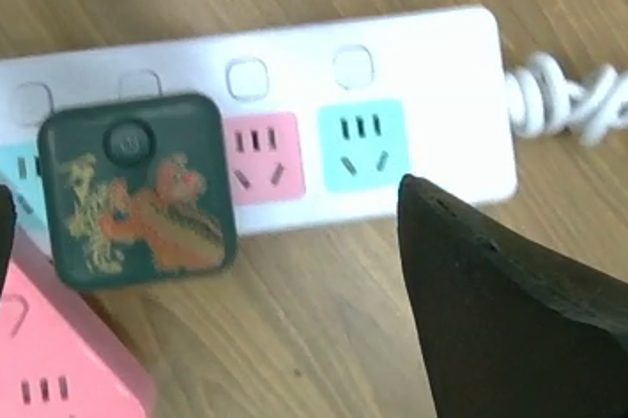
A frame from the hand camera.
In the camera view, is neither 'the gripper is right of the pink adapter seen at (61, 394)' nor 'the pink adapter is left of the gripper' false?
yes
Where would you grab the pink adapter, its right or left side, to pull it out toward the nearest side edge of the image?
left
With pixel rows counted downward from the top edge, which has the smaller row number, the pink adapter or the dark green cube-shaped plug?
the dark green cube-shaped plug
